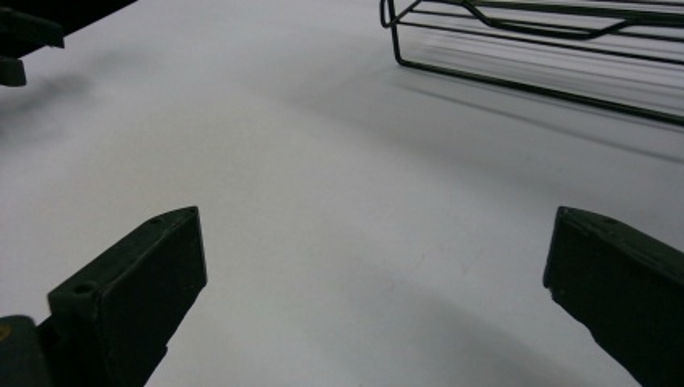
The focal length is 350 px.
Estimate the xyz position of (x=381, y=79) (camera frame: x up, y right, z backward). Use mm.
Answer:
(84, 30, -260)

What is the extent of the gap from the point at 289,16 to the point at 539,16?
241 mm

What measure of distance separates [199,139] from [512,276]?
222mm

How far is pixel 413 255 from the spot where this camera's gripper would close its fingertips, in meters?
0.058

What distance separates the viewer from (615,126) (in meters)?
0.184

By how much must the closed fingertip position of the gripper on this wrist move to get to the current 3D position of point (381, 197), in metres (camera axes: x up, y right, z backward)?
(0.004, 0.012, -0.074)

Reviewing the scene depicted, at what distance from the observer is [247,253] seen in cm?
18.0

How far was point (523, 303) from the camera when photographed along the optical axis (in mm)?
136

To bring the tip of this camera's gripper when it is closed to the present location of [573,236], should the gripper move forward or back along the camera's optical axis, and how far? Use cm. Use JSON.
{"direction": "back", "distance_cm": 3.4}

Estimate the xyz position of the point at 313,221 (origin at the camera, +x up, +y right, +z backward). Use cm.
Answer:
(-1.5, -1.4, -18.5)

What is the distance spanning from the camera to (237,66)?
0.323 metres

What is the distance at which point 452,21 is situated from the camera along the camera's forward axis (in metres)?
0.293

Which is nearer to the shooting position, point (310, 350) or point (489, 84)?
point (310, 350)

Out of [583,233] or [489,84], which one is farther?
[489,84]

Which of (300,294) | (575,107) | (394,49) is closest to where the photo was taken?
(300,294)

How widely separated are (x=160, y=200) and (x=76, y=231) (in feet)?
0.183

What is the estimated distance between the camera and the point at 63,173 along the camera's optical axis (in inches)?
10.52

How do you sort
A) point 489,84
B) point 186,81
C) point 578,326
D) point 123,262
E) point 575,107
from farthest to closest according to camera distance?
point 186,81, point 489,84, point 575,107, point 578,326, point 123,262

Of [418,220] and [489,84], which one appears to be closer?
[418,220]

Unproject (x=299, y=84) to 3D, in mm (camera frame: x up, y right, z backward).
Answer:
(87, -34, -279)

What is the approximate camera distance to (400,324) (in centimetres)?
14.1

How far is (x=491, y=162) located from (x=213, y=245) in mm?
155

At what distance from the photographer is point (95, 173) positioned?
0.258 meters

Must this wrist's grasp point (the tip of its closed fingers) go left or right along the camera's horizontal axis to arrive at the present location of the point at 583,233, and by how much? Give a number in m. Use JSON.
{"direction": "right", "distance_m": 0.044}

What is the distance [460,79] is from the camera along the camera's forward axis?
23.9 cm

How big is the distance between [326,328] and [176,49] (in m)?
0.367

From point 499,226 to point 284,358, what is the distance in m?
0.110
